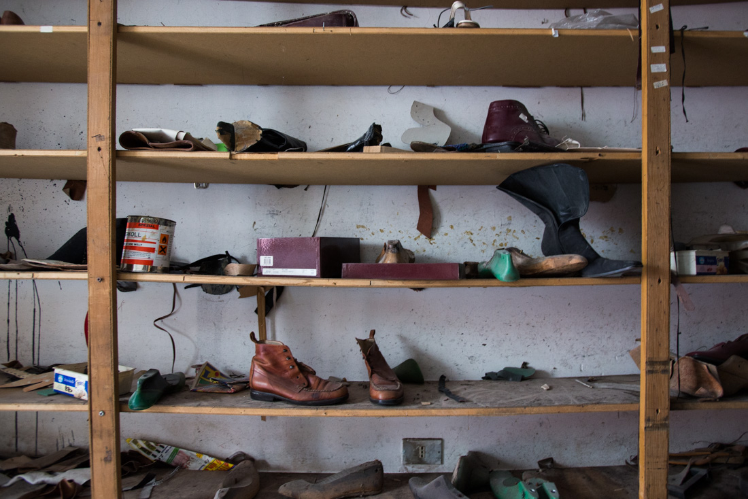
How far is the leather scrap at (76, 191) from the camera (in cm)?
180.5
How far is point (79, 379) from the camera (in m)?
1.48
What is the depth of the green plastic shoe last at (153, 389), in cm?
138.9
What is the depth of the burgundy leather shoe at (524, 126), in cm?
156.2
